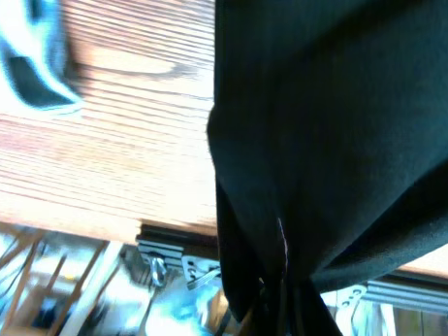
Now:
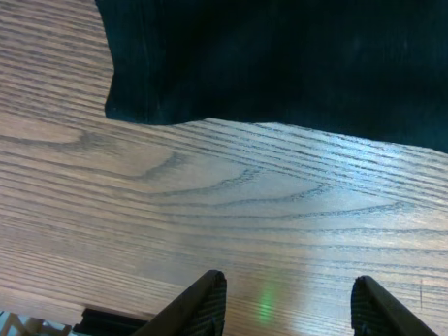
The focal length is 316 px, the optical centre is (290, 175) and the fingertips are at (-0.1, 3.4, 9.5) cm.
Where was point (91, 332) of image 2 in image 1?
[152, 239]
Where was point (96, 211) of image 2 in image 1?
[171, 129]
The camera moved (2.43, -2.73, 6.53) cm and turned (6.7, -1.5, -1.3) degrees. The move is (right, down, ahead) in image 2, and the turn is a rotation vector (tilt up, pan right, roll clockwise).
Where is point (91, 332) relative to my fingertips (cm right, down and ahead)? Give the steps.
In image 1: (152, 239)
Lens distortion: small
Corrected for the turn = (152, 239) rotated by (-6.7, 1.5, 1.3) degrees = (156, 274)
Shift in x = 156 − 91 = 65 px
Pixels from centre = 156 − 290 = -134 px
Depth = (focal length × move right − pixels from centre × move ahead) ÷ shift = (316 × 2.43 − (-134) × 6.53) ÷ 65 = (767.88 − (-875.02)) ÷ 65 = 1642.9 ÷ 65 = 25.3 cm
Right of the camera ≈ -16.2 cm
Down from the camera ≈ 12.8 cm
Offset = (right, down, depth) − fingertips = (-16.2, 12.8, 25.3) − (-0.1, 3.4, 9.5) = (-16.1, 9.4, 15.8) cm
Between the fingers? no
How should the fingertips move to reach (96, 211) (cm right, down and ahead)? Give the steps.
In image 1: (171, 129)
Lens distortion: small
Corrected for the turn = (171, 129) rotated by (-6.7, 1.5, 1.3) degrees = (182, 164)
Shift in x = 182 − 96 = 86 px
Pixels from centre = 182 − 290 = -108 px
Depth = (focal length × move right − pixels from centre × move ahead) ÷ shift = (316 × 2.43 − (-108) × 6.53) ÷ 86 = (767.88 − (-705.24)) ÷ 86 = 1473.12 ÷ 86 = 17.1 cm
Right of the camera = (x − centre x) × depth ÷ focal length = (96 − 290) × 17.1 ÷ 316 = -10.5 cm
Down from the camera = (y − centre y) × depth ÷ focal length = (211 − 175) × 17.1 ÷ 316 = 1.9 cm
Offset = (right, down, depth) − fingertips = (-10.5, 1.9, 17.1) − (-0.1, 3.4, 9.5) = (-10.4, -1.5, 7.6) cm
Between the fingers? no
